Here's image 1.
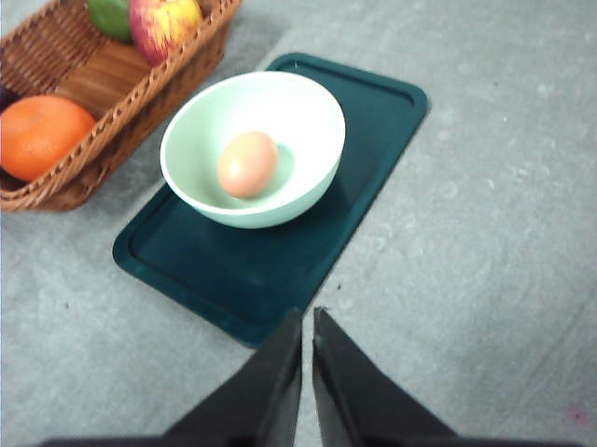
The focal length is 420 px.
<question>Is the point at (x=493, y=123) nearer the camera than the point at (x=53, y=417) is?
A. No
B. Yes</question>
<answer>A</answer>
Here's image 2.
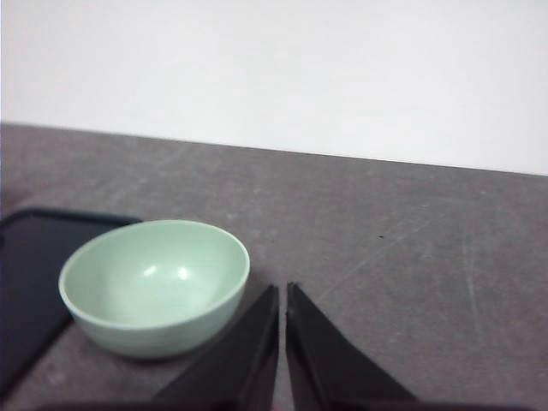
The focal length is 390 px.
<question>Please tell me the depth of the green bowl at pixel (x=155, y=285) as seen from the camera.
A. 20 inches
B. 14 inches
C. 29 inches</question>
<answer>B</answer>
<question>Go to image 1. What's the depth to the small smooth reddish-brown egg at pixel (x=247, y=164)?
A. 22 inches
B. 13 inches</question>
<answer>B</answer>
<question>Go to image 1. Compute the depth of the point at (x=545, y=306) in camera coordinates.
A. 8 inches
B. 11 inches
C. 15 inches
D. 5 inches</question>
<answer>B</answer>
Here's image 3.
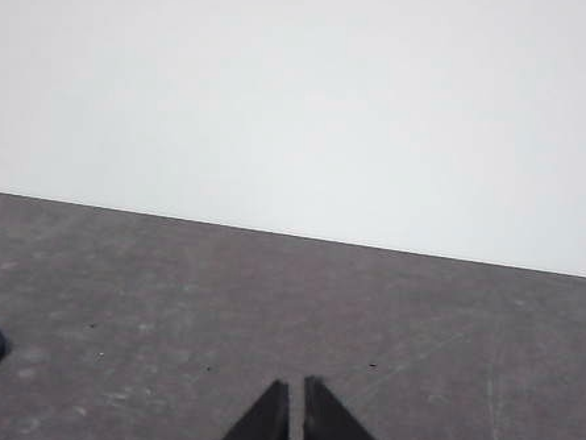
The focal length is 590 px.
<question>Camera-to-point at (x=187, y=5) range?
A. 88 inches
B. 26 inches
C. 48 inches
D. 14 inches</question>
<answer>B</answer>
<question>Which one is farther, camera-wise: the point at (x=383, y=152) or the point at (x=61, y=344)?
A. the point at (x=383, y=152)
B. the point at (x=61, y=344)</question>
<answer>A</answer>
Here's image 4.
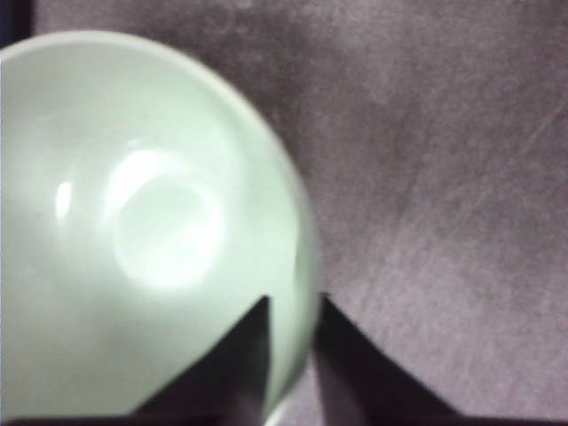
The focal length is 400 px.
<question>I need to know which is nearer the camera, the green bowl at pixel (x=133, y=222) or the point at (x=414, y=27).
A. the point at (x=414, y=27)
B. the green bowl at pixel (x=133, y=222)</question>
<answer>A</answer>
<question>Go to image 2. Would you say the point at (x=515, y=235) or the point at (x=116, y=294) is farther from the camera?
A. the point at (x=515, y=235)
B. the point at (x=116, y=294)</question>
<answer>A</answer>
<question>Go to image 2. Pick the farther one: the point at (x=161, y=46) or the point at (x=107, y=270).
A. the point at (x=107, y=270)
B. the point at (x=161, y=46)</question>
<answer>B</answer>
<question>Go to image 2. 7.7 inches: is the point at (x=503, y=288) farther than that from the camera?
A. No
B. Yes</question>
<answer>B</answer>
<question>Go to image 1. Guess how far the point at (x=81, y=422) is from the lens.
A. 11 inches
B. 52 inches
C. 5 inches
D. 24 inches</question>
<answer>A</answer>
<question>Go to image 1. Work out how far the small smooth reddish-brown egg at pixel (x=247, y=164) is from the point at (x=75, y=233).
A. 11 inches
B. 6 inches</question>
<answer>B</answer>
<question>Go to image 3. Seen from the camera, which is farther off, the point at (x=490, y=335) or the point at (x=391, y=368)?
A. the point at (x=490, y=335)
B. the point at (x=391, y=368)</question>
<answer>A</answer>
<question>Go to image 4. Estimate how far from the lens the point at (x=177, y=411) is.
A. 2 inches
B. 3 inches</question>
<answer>B</answer>
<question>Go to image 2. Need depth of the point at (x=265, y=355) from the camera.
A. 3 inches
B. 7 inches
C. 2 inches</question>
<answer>A</answer>
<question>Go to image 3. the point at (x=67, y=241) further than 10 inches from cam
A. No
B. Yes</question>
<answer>B</answer>
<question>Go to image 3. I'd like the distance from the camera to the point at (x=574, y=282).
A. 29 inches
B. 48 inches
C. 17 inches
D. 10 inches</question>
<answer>A</answer>
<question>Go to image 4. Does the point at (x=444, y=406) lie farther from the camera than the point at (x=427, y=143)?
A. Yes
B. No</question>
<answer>B</answer>
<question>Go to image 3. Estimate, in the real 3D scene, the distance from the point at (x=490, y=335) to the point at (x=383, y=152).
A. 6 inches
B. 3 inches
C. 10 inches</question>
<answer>C</answer>
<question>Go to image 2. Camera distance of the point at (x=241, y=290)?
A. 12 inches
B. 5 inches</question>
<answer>A</answer>
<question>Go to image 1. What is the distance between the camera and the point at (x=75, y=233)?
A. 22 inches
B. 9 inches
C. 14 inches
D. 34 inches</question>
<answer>C</answer>
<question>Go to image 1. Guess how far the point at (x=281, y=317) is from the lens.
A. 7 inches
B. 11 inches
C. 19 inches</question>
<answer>B</answer>
